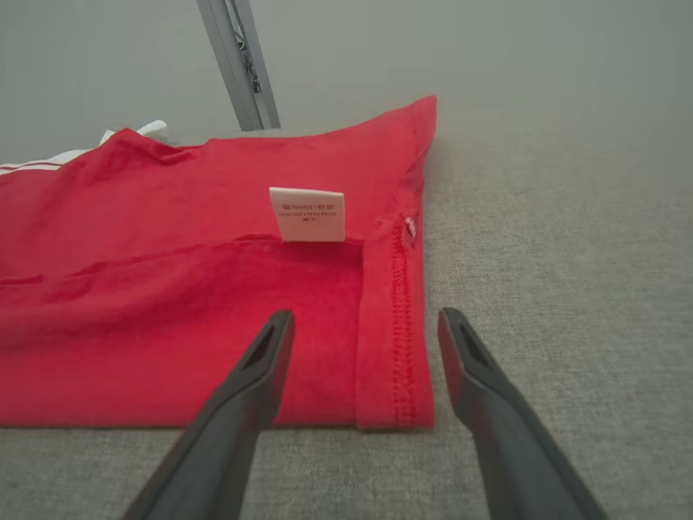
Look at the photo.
Along the camera's viewing axis, the white label at (308, 214) is 13.0 centimeters out.
The span of the white label at (308, 214) from edge to edge is 2.5 centimeters.
